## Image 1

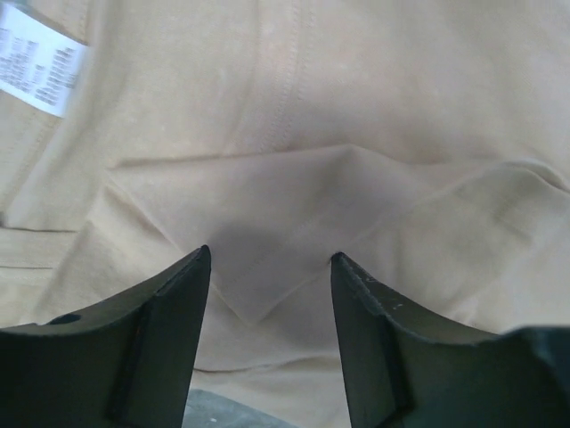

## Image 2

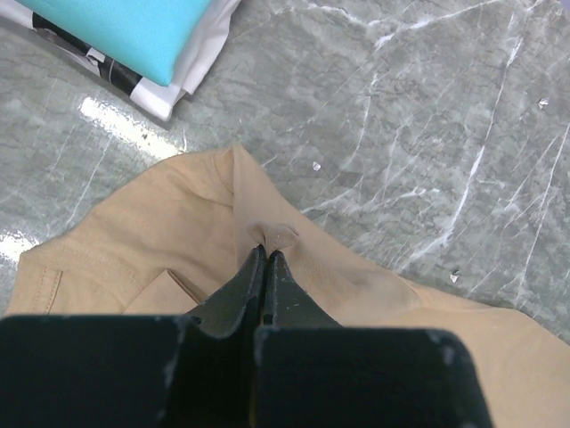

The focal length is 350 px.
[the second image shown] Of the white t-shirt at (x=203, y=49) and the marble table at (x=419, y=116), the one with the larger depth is the marble table.
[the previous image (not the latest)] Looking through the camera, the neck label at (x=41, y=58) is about 0.137 meters away.
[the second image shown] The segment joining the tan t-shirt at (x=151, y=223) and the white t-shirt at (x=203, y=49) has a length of 0.121 meters.
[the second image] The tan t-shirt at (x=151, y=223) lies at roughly 0.242 meters from the camera.
